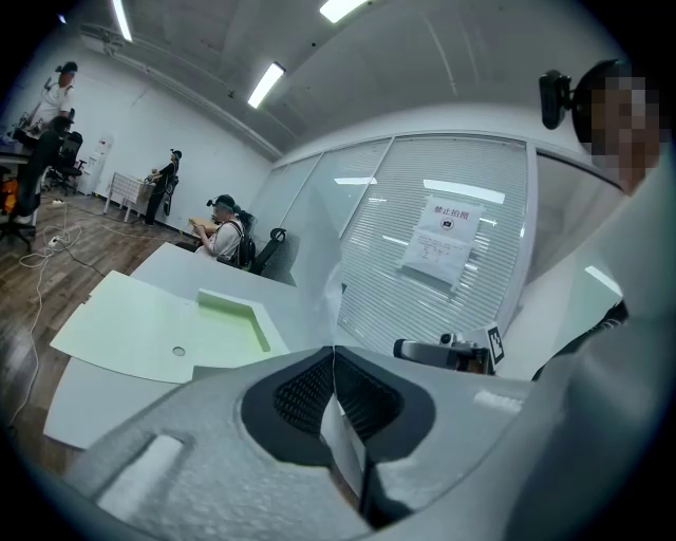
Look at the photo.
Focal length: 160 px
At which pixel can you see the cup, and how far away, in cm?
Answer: I don't see the cup anywhere in the frame.
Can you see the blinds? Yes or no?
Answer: yes
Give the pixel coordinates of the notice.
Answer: [443, 242]
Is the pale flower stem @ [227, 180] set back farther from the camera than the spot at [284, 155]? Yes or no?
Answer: I don't see a pale flower stem.
